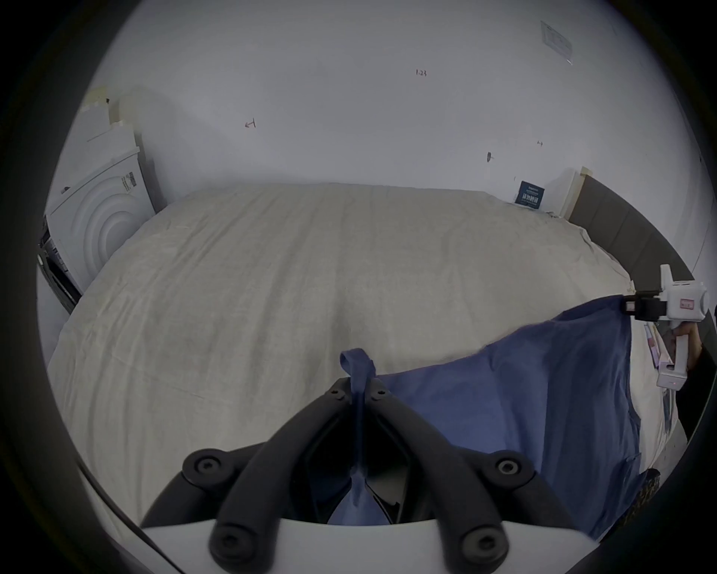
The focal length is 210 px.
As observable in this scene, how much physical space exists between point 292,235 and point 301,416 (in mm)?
418

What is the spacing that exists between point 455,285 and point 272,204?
53.8 cm

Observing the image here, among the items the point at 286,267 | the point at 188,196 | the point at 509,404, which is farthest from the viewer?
the point at 188,196

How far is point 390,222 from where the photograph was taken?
0.493 meters

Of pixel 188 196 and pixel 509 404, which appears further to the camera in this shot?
pixel 188 196

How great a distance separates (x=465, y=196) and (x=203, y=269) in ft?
2.857

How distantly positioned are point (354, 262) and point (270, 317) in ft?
0.565

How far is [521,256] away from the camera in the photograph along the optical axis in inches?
16.88

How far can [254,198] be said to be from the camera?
61.3 cm

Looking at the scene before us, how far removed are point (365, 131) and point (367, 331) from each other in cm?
73.9

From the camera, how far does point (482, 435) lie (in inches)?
6.33

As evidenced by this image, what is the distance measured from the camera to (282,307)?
29.5 centimetres

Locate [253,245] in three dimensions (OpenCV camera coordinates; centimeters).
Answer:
(-22.6, -9.0, 41.0)

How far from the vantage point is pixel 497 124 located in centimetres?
56.5

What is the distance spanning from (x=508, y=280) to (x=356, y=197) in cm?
47.6

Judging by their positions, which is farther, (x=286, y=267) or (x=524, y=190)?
(x=524, y=190)

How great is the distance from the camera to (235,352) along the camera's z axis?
0.239 meters

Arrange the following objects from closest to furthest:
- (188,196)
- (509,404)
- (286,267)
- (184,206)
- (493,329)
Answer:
(509,404) < (493,329) < (286,267) < (184,206) < (188,196)

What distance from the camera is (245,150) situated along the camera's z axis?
67.1 centimetres

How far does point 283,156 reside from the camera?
707mm

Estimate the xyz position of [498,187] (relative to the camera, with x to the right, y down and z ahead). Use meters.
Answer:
(0.639, -0.460, 0.762)

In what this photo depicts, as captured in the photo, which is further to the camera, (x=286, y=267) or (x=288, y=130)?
(x=288, y=130)

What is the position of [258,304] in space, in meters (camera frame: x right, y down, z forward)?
(-0.153, 0.026, 0.297)
